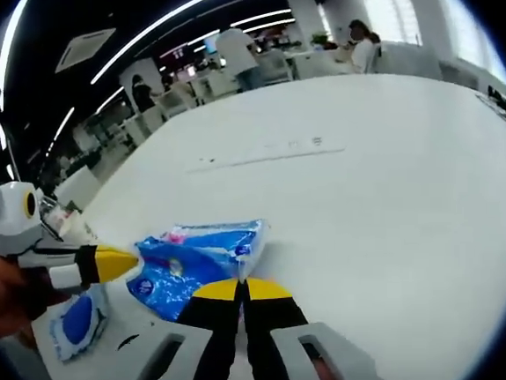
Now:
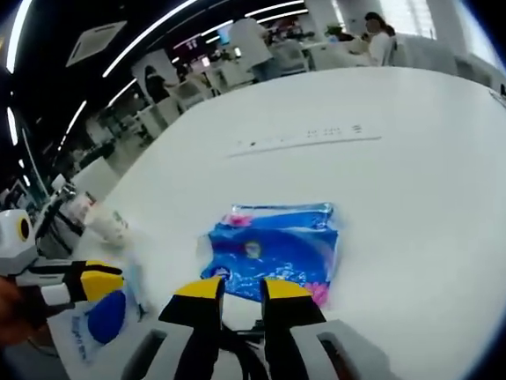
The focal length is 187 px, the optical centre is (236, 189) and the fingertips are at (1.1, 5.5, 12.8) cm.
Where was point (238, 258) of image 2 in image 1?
[163, 274]
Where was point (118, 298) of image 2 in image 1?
[86, 303]
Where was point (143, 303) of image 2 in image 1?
[102, 308]
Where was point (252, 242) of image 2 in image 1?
[173, 259]
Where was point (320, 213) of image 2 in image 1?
[248, 232]
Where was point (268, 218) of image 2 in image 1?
[201, 237]
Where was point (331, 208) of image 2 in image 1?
[261, 226]
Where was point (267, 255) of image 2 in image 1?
[187, 273]
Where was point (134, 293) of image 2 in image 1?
[97, 298]
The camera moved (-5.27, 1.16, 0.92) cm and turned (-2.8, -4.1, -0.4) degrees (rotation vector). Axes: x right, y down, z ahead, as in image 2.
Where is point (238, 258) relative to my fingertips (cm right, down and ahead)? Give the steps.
Same point in image 1: (163, 274)
Lens distortion: too large to triangulate
Depth by eye ≈ 18.4 cm
Right of the camera ≈ 0.2 cm
Down from the camera ≈ 7.1 cm
From the fingertips = (right, down, depth) - fingertips = (0.2, 7.1, 18.4) - (1.1, 5.5, 12.8) = (-0.9, 1.6, 5.6) cm
Would closing now pinch that exact spot? no
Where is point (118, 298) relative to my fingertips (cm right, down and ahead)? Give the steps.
Same point in image 1: (86, 303)
Lens distortion: too large to triangulate
Depth by eye ≈ 18.9 cm
Right of the camera ≈ -16.6 cm
Down from the camera ≈ 15.2 cm
From the fingertips = (right, down, depth) - fingertips = (-16.6, 15.2, 18.9) - (1.1, 5.5, 12.8) = (-17.7, 9.7, 6.1) cm
Would closing now pinch that exact spot? no
